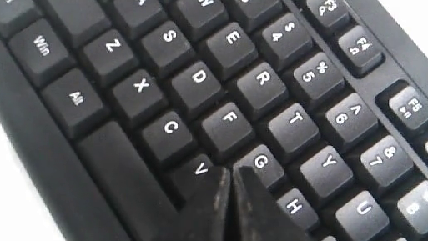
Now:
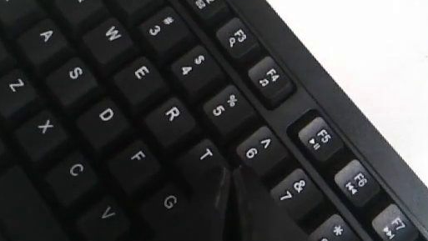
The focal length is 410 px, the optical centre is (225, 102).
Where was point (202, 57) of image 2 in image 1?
[292, 25]
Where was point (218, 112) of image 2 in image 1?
[308, 78]
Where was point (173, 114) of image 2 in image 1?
[263, 78]
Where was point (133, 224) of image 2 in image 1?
hidden
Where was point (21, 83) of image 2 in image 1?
[117, 43]
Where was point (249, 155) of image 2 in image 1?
[338, 120]
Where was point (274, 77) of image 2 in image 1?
[364, 46]
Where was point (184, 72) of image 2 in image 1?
[275, 39]
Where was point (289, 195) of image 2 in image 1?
[379, 161]
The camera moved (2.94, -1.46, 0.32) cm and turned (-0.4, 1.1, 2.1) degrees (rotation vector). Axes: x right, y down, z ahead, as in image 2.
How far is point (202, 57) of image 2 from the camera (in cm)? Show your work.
In image 1: (292, 25)
Lens distortion: small
With the camera's turn undone = (292, 25) rotated by (0.4, -1.1, -2.1) degrees = (281, 20)
Disparity in x = 281 - 202 = 79 px
Pixels from centre = 281 - 225 = 56 px
Depth = (focal length * move right - pixels from centre * move ahead) / disparity = (410 * 2.94 - 56 * 0.32) / 79 = (1205.4 - 17.92) / 79 = 1187.48 / 79 = 15.0 cm
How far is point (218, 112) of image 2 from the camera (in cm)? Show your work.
In image 1: (308, 78)
Lens distortion: small
With the camera's turn undone = (308, 78) rotated by (0.4, -1.1, -2.1) degrees = (299, 72)
Disparity in x = 299 - 218 = 81 px
Pixels from centre = 299 - 225 = 74 px
Depth = (focal length * move right - pixels from centre * move ahead) / disparity = (410 * 2.94 - 74 * 0.32) / 81 = (1205.4 - 23.68) / 81 = 1181.72 / 81 = 14.6 cm
